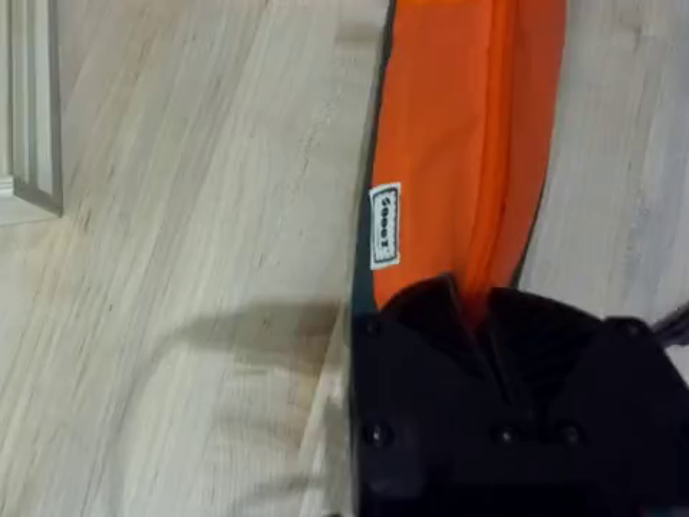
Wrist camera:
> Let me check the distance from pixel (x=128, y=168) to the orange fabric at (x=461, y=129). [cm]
18.7
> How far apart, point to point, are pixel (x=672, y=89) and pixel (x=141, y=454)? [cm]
34.5
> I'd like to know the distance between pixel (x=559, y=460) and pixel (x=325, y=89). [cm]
24.7
